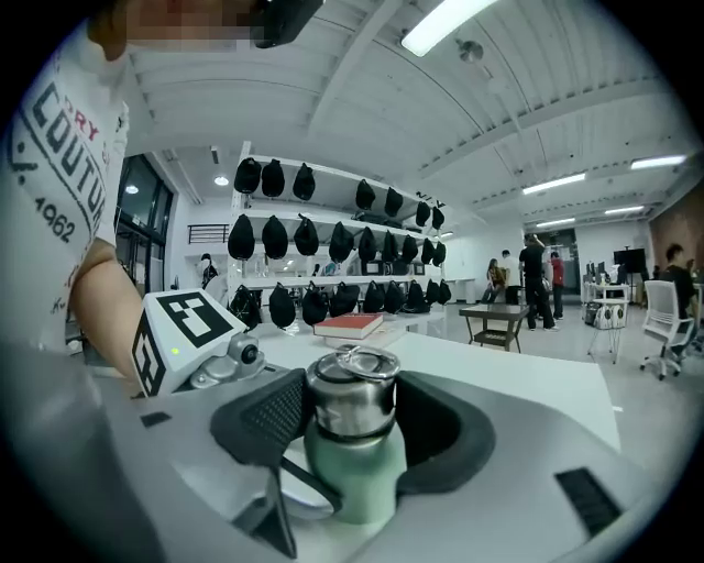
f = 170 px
pixel (290, 180) depth value	44 inches.
pixel (356, 167) compared to pixel (311, 136), nearer	Pixel (311, 136).
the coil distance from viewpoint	Not in view.
red book pixel	(350, 324)
line length the steel lid at (353, 395) to pixel (308, 232)	39 inches.
